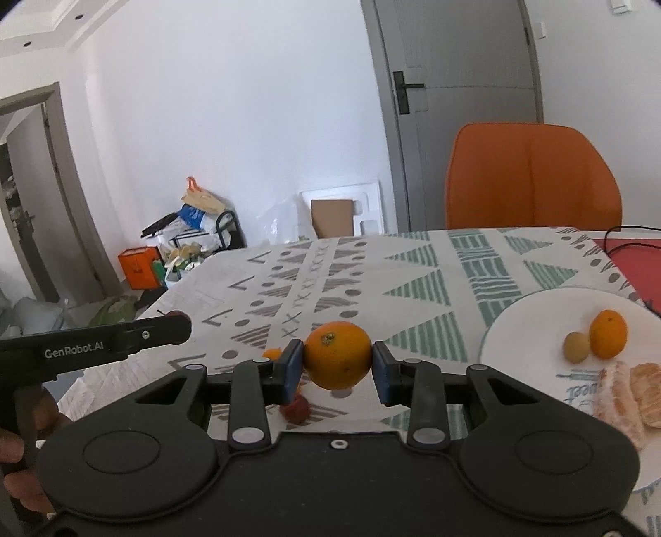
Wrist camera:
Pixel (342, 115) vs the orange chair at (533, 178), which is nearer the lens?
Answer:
the orange chair at (533, 178)
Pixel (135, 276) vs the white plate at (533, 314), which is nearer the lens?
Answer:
the white plate at (533, 314)
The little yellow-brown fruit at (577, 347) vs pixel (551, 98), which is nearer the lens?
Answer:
the little yellow-brown fruit at (577, 347)
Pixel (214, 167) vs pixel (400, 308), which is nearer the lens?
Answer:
pixel (400, 308)
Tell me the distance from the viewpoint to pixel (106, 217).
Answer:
roughly 2.08 meters
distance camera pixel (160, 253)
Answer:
roughly 2.01 meters
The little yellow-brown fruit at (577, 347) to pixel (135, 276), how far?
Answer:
roughly 2.77 meters
